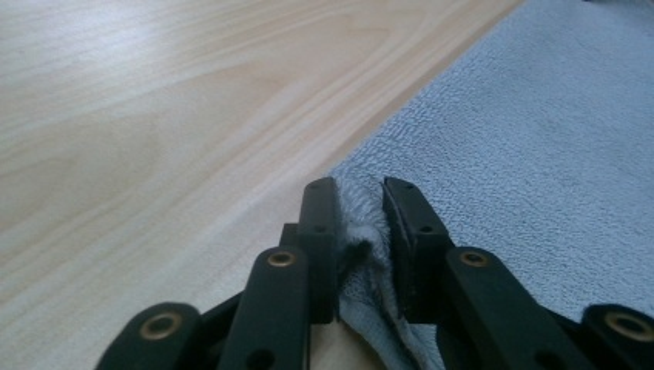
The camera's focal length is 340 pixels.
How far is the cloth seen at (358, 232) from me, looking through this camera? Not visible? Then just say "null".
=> 3.6 inches
